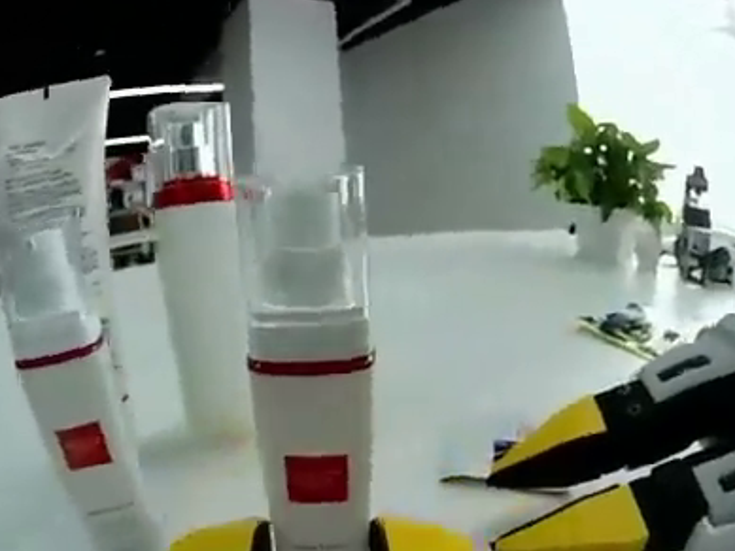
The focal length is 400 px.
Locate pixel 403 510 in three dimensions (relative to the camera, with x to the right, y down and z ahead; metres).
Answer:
(0.017, 0.091, 0.138)

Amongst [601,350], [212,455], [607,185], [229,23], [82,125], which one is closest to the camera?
[82,125]

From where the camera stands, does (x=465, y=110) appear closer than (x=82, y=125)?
No

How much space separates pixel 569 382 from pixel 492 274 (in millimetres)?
381

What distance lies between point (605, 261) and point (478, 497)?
86.0cm

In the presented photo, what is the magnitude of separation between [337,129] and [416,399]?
9.479ft

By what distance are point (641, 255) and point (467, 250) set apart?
1.445ft

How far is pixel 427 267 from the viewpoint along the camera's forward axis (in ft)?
2.214

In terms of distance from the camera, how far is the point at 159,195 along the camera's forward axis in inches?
6.25

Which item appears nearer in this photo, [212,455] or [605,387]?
[212,455]

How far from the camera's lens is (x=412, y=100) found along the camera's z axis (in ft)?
10.151

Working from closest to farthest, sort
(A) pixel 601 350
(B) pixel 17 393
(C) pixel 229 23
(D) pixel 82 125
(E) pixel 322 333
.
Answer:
(E) pixel 322 333
(D) pixel 82 125
(B) pixel 17 393
(A) pixel 601 350
(C) pixel 229 23

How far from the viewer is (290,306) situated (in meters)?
0.082

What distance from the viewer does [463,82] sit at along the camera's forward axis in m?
2.688

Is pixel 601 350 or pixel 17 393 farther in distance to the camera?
pixel 601 350

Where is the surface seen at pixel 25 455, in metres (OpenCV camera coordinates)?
(-0.187, 0.093, 0.144)

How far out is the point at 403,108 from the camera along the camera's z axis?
125.80 inches

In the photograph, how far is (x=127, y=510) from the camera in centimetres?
9.7

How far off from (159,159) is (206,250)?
0.049 meters

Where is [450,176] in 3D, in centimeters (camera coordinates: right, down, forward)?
(63.4, -75.4, 292.8)

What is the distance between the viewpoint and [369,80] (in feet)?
11.337

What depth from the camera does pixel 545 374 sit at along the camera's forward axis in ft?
0.854

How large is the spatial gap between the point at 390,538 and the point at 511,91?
2.862 m
